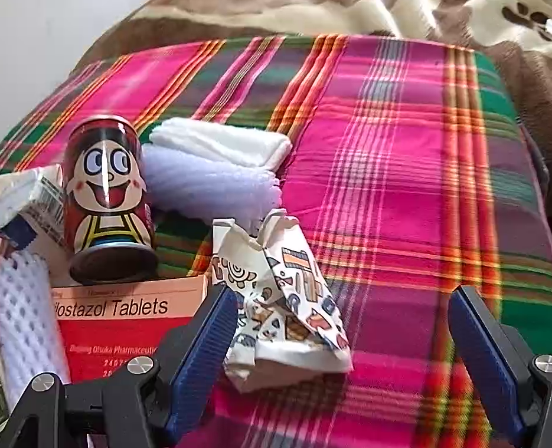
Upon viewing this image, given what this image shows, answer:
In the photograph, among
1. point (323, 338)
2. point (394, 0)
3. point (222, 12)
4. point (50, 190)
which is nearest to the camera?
point (323, 338)

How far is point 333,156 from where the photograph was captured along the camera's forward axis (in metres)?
0.22

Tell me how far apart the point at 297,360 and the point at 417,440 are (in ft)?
0.19

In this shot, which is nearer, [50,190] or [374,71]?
[50,190]

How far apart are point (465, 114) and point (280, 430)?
0.23 metres

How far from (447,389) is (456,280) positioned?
52 millimetres

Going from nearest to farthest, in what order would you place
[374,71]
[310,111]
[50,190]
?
1. [50,190]
2. [310,111]
3. [374,71]

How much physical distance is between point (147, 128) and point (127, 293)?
17.4 cm

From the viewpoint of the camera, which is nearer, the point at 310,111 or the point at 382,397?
the point at 382,397

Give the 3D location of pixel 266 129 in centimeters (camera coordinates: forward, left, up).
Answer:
(25.8, 0.8, 6.8)

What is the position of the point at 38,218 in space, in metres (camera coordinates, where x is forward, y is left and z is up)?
(0.170, 0.132, 0.000)

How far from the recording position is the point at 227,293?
0.11m

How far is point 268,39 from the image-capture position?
1.166 ft

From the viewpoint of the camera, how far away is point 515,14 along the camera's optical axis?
0.47m

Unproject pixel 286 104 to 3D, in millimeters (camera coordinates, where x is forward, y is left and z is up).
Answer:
(270, -7, 92)

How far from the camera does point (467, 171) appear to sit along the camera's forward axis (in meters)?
0.19

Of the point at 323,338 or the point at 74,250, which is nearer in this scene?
the point at 323,338

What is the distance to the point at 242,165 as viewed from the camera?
0.21 meters

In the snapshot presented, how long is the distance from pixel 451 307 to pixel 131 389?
9.5 centimetres

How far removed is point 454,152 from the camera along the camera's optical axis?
0.668ft

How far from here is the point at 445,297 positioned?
0.487 feet

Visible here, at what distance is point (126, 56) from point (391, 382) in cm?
48.6

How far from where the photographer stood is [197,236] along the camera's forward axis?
205mm
